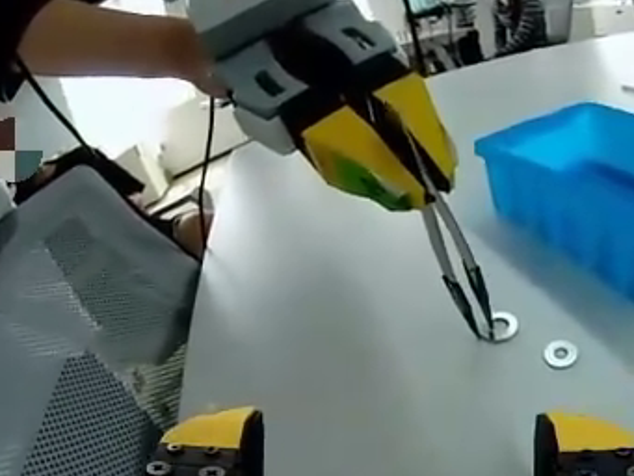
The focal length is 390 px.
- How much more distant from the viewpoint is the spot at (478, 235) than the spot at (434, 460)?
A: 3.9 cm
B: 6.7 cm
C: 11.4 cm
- C
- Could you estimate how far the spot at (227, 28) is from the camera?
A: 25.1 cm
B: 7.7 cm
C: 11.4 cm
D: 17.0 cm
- D
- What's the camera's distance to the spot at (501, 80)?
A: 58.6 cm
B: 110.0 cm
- A
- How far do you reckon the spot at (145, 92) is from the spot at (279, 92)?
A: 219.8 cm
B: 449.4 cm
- B
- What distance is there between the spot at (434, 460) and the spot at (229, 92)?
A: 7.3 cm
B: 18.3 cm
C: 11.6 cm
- B
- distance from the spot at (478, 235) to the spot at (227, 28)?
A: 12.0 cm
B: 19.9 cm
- B
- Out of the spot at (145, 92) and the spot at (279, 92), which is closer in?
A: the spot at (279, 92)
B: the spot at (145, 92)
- A
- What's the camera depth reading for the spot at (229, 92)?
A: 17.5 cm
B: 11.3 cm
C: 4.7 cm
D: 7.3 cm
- A
